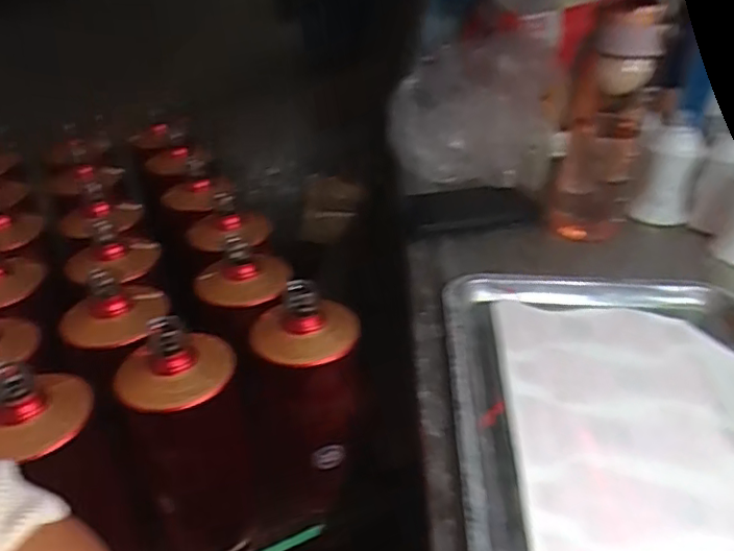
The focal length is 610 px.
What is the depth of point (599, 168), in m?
0.61
